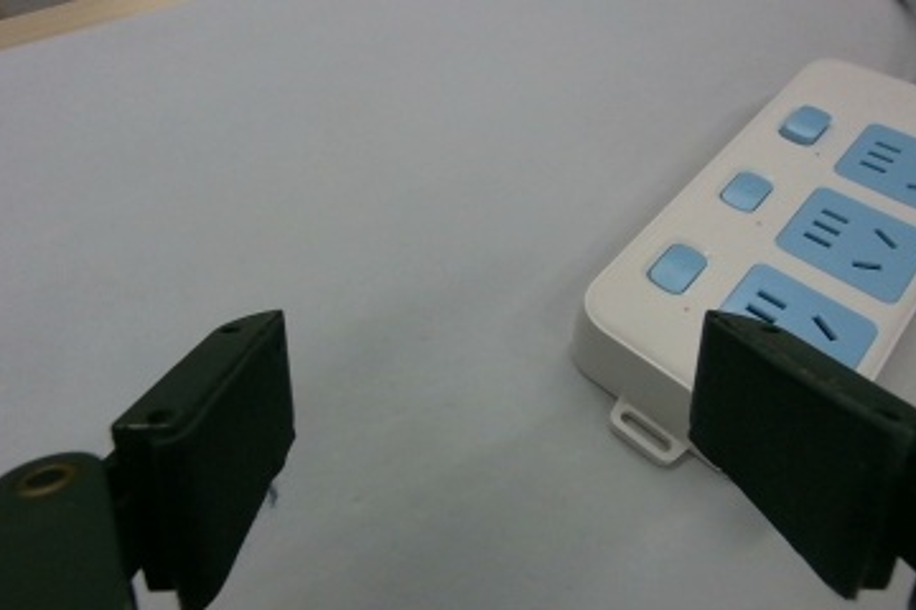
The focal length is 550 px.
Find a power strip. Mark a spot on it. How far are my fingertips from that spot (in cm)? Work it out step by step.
Where the fingertips would meet: at (497, 341), depth ≈ 11.4 cm
Power strip: at (805, 237), depth ≈ 16.6 cm
Forward = object depth - fingertip depth = 16.6 - 11.4 = 5.2 cm
Right of the fingertips ≈ 9.8 cm
Down from the fingertips ≈ -2.8 cm
Total distance = sqrt(forward^2 + right^2 + down^2) = sqrt(5.2^2 + 9.8^2 + (-2.8)^2) = 11.4 cm
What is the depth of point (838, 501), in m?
0.069
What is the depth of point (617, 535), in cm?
14.7
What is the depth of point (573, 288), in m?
0.195
